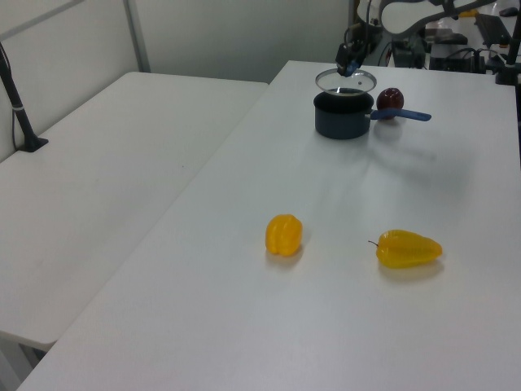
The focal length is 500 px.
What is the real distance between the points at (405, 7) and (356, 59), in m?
0.347
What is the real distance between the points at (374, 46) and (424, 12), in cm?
31.9
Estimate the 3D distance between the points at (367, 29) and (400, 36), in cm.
15.9
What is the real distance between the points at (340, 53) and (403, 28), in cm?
24.4
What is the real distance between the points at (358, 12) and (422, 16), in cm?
22.1
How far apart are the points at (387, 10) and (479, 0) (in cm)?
18.0
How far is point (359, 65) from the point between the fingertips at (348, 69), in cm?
3.3
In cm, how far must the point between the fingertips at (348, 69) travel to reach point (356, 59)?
3.6
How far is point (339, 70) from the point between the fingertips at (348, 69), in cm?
4.4
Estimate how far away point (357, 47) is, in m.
1.278
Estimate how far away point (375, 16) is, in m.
1.178
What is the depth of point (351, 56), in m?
1.297
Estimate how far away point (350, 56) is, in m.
1.298
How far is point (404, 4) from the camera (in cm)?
102.8
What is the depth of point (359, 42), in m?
1.263
